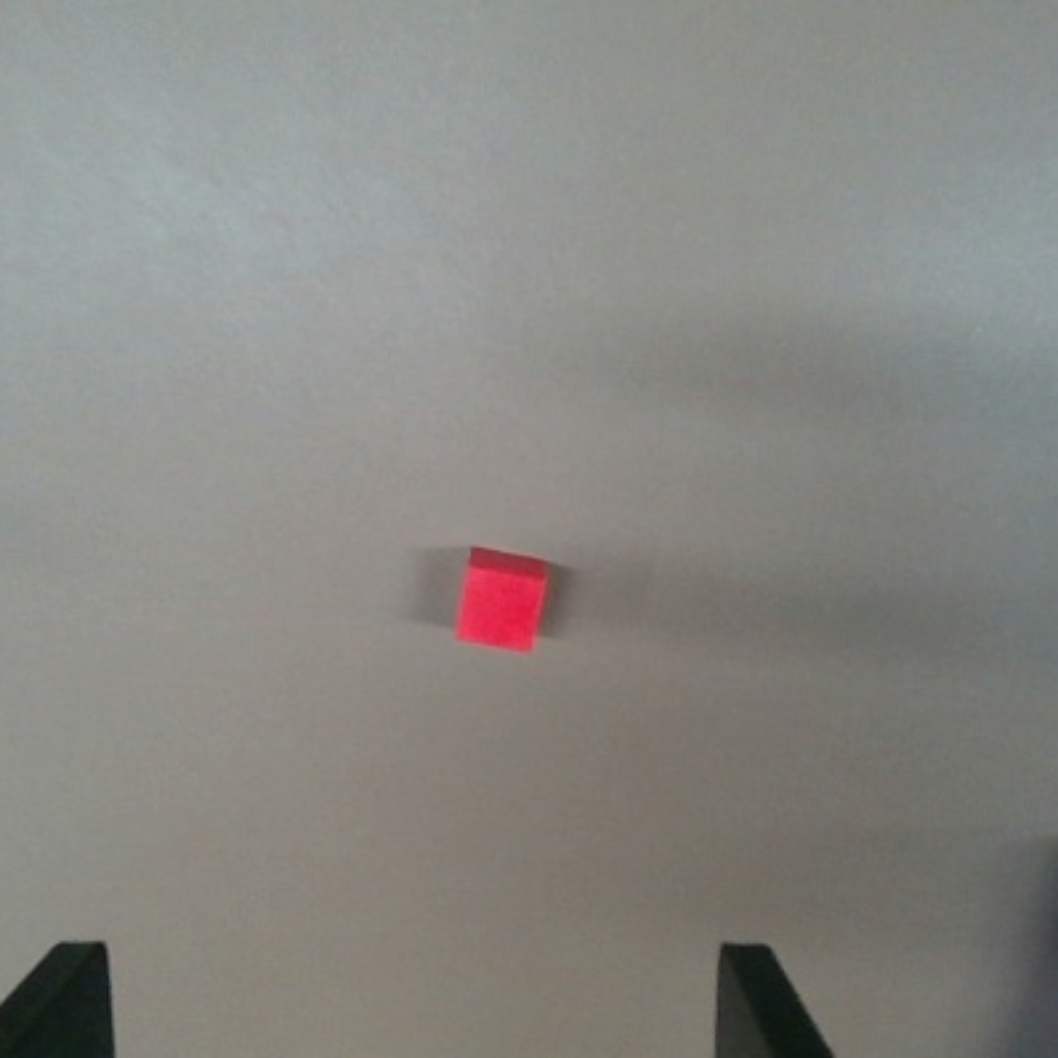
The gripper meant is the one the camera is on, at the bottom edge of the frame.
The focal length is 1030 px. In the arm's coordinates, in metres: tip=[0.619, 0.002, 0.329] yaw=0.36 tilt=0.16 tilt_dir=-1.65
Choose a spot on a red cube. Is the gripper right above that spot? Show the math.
Red cube: pixel (501, 599)
Going straight down, the gripper lands at: (503, 606)
Gap right in the image ≈ -0.001 m
Gap up in the image ≈ 0.004 m
Image right, in the arm's axes = (cos(yaw), sin(yaw)) = (cos(0.36), sin(0.36)) = (0.936, 0.352)
Image up, in the arm's axes = (-sin(yaw), cos(yaw)) = (-0.352, 0.936)
Move = gap right × image right + gap up × image up = -0.001 × (0.936, 0.352) + 0.004 × (-0.352, 0.936) = (-0.002, 0.003) m
Target = tip + move = (0.619, 0.002) + (-0.002, 0.003) = (0.617, 0.005) m
Distance to move = √((-0.002)² + 0.003²) = 0.004 m
Lined up (within 0.02 m)? 0.004 < 0.02, so yes
